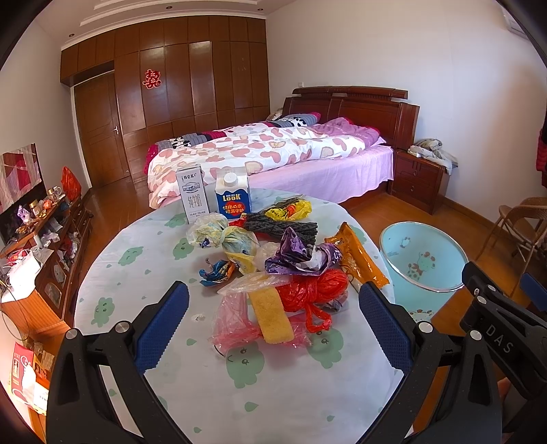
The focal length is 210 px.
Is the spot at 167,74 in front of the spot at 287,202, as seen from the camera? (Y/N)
N.
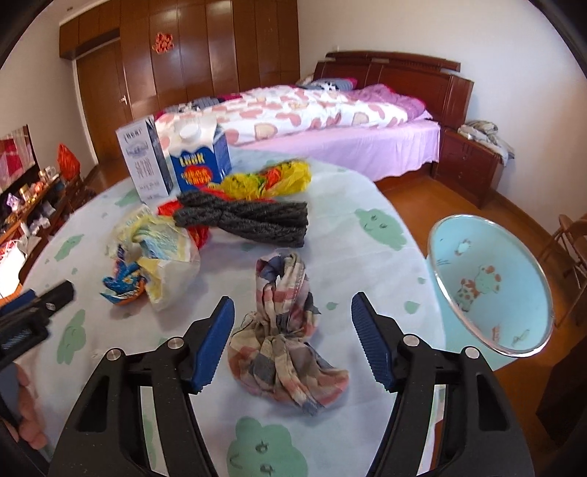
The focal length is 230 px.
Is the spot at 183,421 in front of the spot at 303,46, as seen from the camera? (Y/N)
Y.
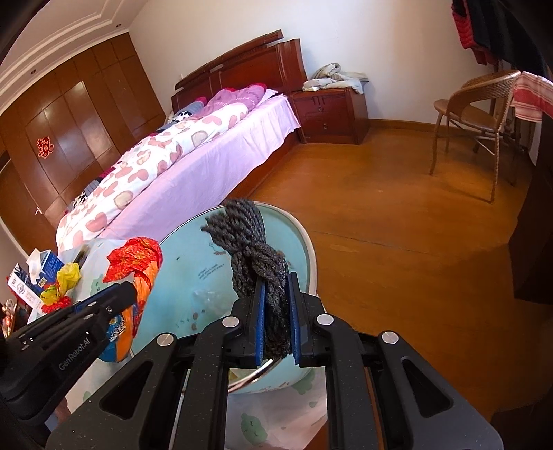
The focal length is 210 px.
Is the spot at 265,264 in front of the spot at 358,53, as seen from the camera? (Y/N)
Y.
